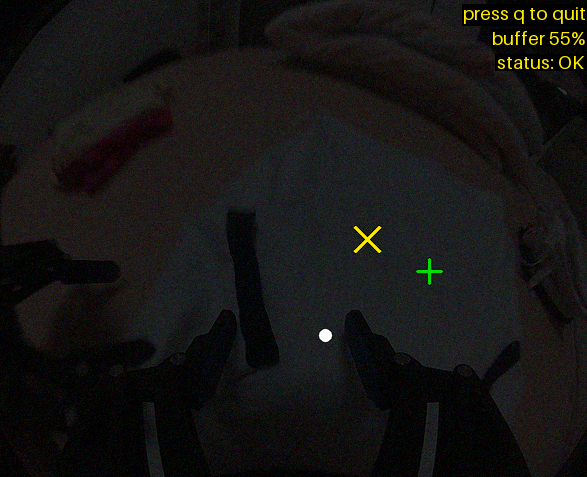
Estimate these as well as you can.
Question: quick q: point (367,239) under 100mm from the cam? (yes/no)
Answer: no

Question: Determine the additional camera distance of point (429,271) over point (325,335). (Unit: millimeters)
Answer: about 44mm

